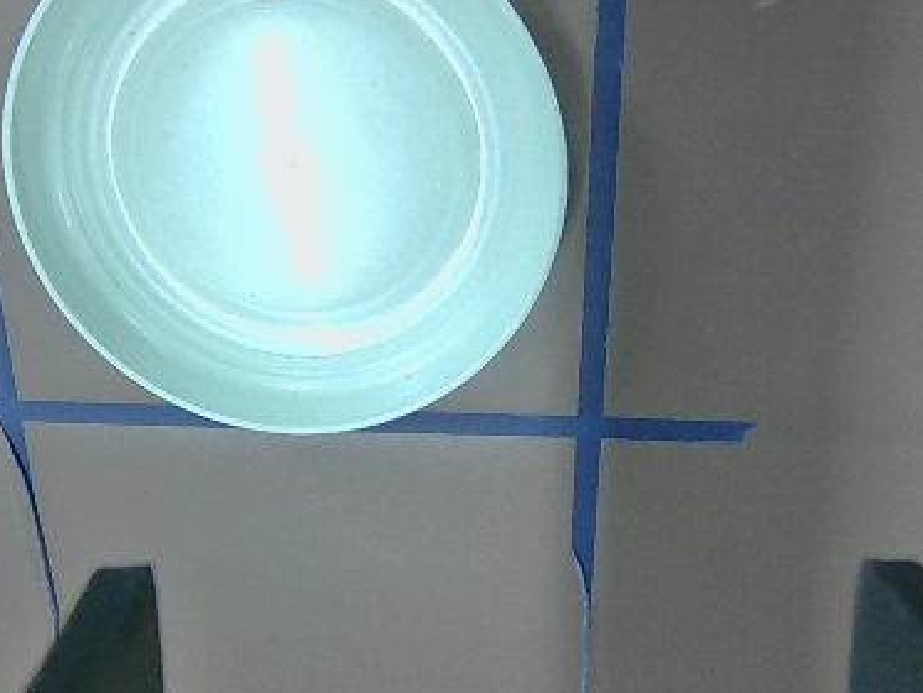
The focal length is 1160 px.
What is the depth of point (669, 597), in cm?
48.3
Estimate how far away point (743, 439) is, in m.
0.451
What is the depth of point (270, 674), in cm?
51.9
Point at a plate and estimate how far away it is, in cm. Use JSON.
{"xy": [288, 139], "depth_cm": 41.2}
